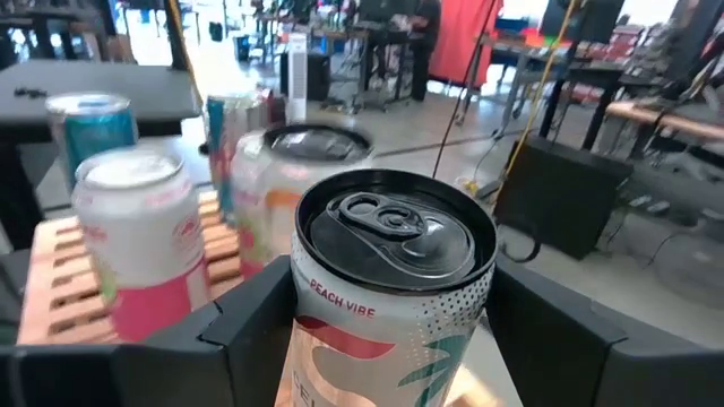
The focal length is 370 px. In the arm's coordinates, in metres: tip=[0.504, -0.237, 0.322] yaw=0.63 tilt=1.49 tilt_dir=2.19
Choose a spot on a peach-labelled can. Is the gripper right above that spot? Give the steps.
Peach-labelled can: at (390, 271)
Spot straight below the gripper: (393, 267)
Offset right in the image ~ -0.004 m
Offset up in the image ~ -0.018 m
Image right, in the arm's axes = (cos(yaw), sin(yaw)) = (cos(0.63), sin(0.63)) = (0.808, 0.589)
Image up, in the arm's axes = (-sin(yaw), cos(yaw)) = (-0.589, 0.808)
Move = offset right * image right + offset up * image up = -0.004 * (0.808, 0.589) + (-0.018) * (-0.589, 0.808) = (0.007, -0.017) m
Target = tip + move = (0.504, -0.237) + (0.007, -0.017) = (0.511, -0.254) m
Distance to move = sqrt(0.007**2 + (-0.017)**2) = 0.018 m
Lined up (within 0.02 m)? 0.018 < 0.02, so yes
